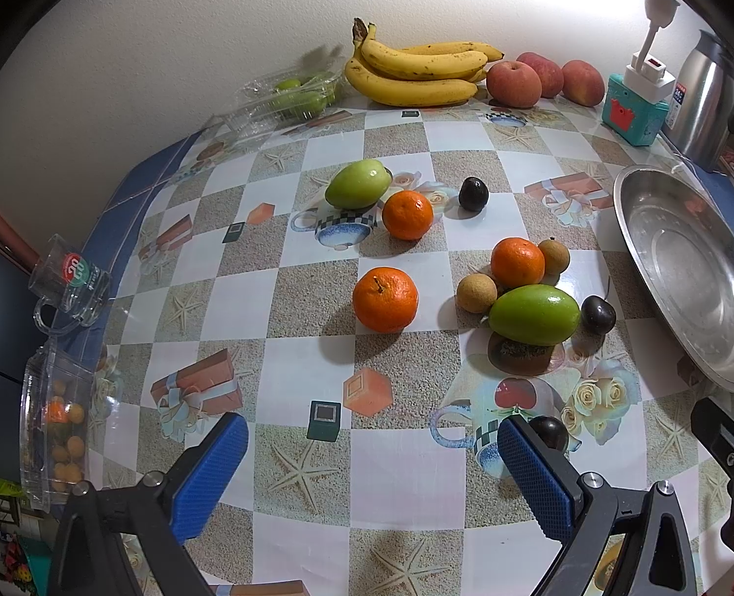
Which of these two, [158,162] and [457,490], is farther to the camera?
[158,162]

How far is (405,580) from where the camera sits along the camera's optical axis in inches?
4.57

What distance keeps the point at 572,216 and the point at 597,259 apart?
0.046m

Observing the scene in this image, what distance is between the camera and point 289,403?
7.24 inches

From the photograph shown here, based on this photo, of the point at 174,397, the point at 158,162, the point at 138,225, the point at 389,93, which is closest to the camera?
the point at 174,397

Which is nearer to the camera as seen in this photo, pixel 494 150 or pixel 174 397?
pixel 174 397

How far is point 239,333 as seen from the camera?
0.219 metres

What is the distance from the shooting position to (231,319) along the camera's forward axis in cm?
22.7

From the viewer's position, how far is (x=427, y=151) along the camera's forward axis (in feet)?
0.900

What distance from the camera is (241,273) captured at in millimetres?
248

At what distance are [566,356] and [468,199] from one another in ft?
0.451

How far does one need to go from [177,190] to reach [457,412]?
0.432 meters

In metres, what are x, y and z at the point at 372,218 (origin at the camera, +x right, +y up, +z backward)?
(0.004, 0.066, -0.247)

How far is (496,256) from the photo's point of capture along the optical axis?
180 mm

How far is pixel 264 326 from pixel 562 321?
7.93 inches

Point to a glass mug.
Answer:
[68, 285]

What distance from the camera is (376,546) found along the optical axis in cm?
13.1

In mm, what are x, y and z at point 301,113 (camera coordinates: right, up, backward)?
(-90, 257, -354)
